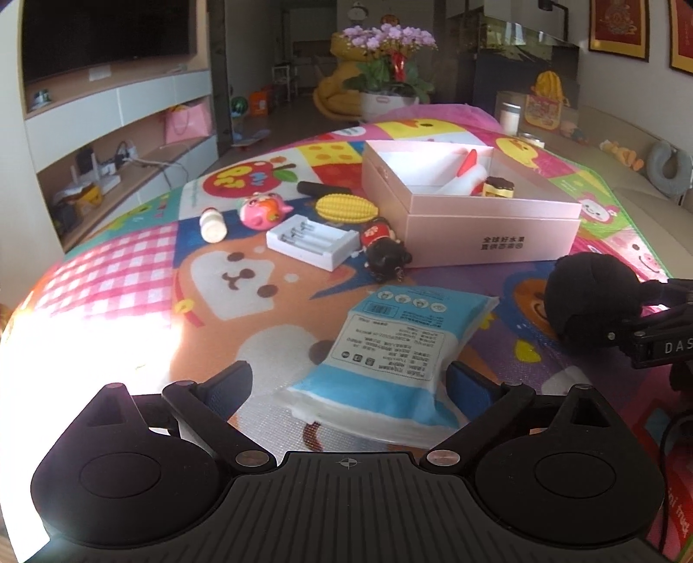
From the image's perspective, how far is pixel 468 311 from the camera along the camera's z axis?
0.17 m

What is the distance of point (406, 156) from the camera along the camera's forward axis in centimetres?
39.7

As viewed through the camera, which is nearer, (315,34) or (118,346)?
(118,346)

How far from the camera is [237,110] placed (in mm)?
2497

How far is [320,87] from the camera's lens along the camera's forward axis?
182.0 cm

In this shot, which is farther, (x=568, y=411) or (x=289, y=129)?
(x=289, y=129)

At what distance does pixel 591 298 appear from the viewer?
171 millimetres

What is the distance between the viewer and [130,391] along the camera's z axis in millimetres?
172

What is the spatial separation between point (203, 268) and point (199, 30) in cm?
244.0

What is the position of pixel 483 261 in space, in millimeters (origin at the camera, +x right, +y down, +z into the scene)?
(125, -23, 280)

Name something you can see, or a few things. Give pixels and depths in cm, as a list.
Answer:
- blue-and-white soft tissue packet (390, 347): 14.9 cm
- pink gift bag (186, 123): 181.6 cm

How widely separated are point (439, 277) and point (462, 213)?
0.06 metres

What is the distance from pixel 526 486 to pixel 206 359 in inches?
7.90

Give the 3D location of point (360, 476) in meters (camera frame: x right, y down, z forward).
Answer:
(0.003, 0.037, 0.055)

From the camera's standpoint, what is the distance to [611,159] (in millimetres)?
1248

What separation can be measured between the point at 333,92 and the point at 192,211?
1.78 meters

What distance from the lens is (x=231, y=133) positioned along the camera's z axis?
241.9cm

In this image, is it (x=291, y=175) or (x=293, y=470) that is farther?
(x=291, y=175)
